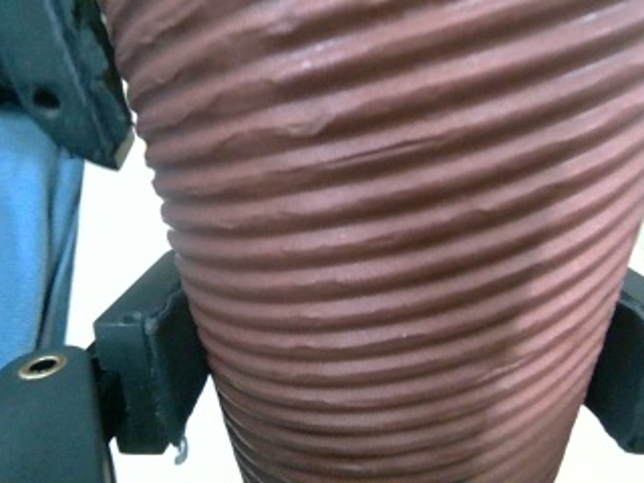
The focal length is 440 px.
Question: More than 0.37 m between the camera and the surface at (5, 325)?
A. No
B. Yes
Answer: A. No

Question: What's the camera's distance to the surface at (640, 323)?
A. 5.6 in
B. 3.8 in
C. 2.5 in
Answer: C. 2.5 in

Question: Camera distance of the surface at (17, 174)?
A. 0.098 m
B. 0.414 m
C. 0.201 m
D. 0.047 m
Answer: C. 0.201 m

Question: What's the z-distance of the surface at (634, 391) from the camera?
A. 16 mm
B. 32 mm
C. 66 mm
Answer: C. 66 mm

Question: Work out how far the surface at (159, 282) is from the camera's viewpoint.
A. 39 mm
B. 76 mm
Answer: B. 76 mm

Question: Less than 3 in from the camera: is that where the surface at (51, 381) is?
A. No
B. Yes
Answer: B. Yes

